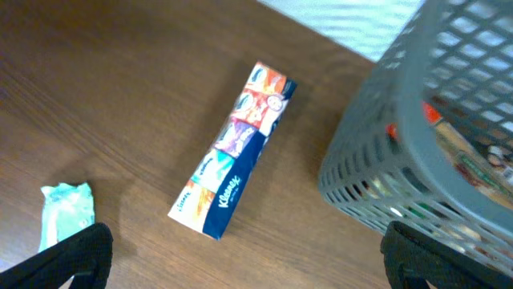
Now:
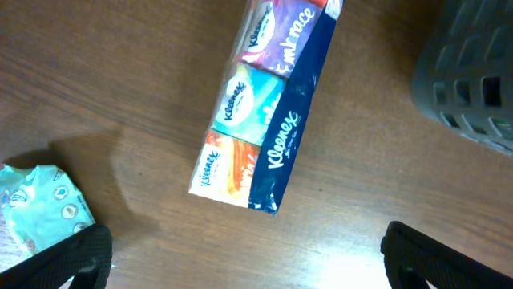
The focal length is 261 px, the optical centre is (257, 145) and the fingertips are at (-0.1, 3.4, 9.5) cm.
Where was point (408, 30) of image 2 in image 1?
[315, 151]
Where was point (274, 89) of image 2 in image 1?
[228, 162]
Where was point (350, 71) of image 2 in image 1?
[280, 168]
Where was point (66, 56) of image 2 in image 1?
[119, 134]
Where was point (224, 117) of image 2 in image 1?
[199, 173]
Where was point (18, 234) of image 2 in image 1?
[53, 224]
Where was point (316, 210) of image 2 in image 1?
[251, 259]
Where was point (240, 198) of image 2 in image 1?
[199, 223]
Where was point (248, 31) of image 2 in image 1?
[220, 134]
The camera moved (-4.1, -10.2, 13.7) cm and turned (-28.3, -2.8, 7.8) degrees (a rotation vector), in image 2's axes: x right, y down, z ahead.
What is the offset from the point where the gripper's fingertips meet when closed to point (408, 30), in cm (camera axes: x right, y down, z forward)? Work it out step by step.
Match in image 1: (315, 151)
Lens distortion: small
Without the rotation = (315, 151) rotated by (28.3, 2.8, -7.8) degrees = (328, 1)
Disparity in x = 328 − 408 = -80 px
Pixels from centre = 328 − 257 = 71 px
Depth = (focal length × move right − pixels from centre × move ahead) ÷ disparity = (261 × (-4.1) − 71 × 13.7) ÷ (-80) = (-1070.1 − 972.7) ÷ (-80) = -2042.8 ÷ (-80) = 25.5 cm
Right of the camera ≈ 15.0 cm
Down from the camera ≈ -11.4 cm
Offset = (right, down, depth) − fingertips = (15.0, -11.4, 25.5) − (-0.1, 3.4, 9.5) = (15.1, -14.8, 16.0) cm
Between the fingers? no
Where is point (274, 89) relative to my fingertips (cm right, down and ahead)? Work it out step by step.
Match in image 1: (228, 162)
Lens distortion: small
Without the rotation = (228, 162) rotated by (28.3, 2.8, -7.8) degrees = (232, 30)
Disparity in y = 30 − 89 = -59 px
Pixels from centre = 30 − 145 = -115 px
Depth = (focal length × move down − pixels from centre × move ahead) ÷ disparity = (261 × (-10.2) − (-115) × 13.7) ÷ (-59) = (-2662.2 − (-1575.5)) ÷ (-59) = -1086.7 ÷ (-59) = 18.4 cm
Right of the camera = (x − centre x) × depth ÷ focal length = (274 − 257) × 18.4 ÷ 261 = 1.2 cm
Down from the camera = (y − centre y) × depth ÷ focal length = (89 − 145) × 18.4 ÷ 261 = -3.9 cm
Offset = (right, down, depth) − fingertips = (1.2, -3.9, 18.4) − (-0.1, 3.4, 9.5) = (1.3, -7.3, 8.9) cm
Between the fingers? no
